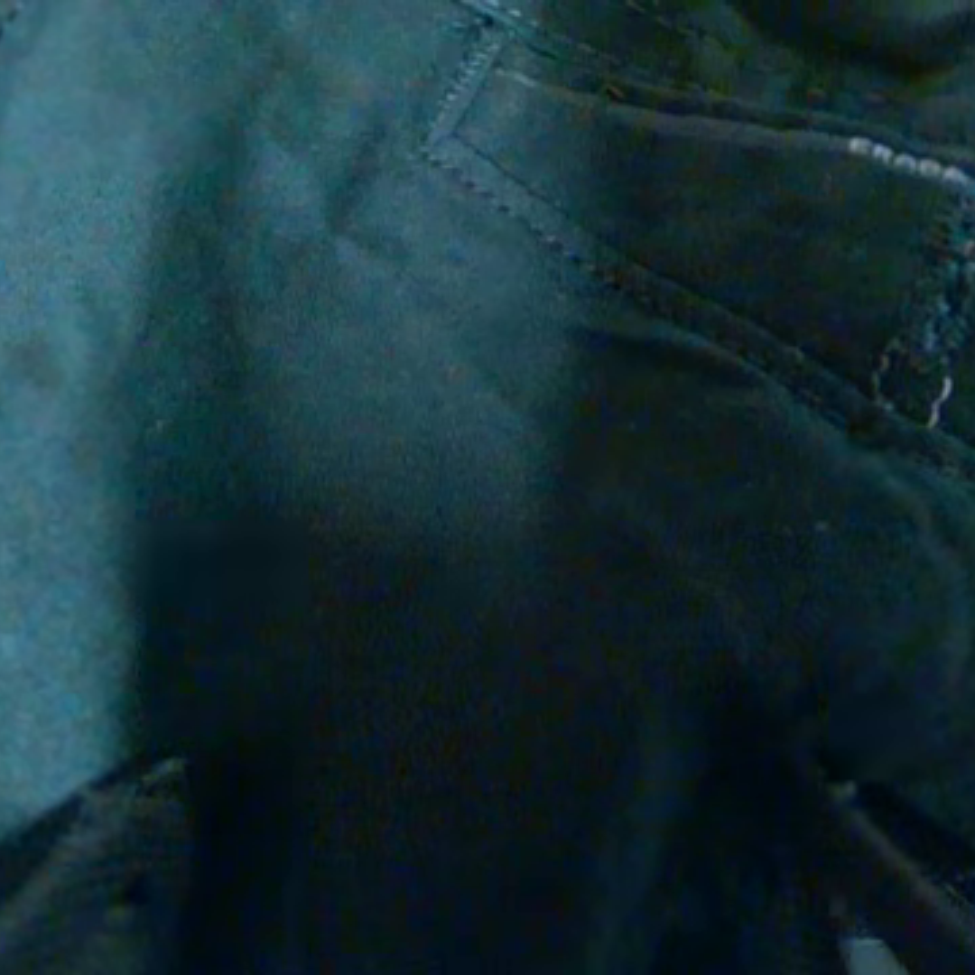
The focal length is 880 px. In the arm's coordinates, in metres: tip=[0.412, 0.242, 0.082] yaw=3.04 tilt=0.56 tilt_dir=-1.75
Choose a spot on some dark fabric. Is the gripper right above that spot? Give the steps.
Dark fabric: at (334, 396)
Spot straight below the gripper: (478, 778)
Error right in the image: about -0.020 m
Error up in the image: about 0.048 m
Image right, in the arm's axes = (cos(yaw), sin(yaw)) = (cos(3.04), sin(3.04)) = (-0.995, 0.101)
Image up, in the arm's axes = (-sin(yaw), cos(yaw)) = (-0.101, -0.995)
Move = error right * image right + error up * image up = -0.020 * (-0.995, 0.101) + 0.048 * (-0.101, -0.995) = (0.015, -0.050) m
Goal = tip + move = (0.412, 0.242) + (0.015, -0.050) = (0.427, 0.192) m
Length of the move = sqrt(0.015^2 + (-0.050)^2) = 0.052 m
Lined up (within 0.02 m)? 0.052 >= 0.02, so no
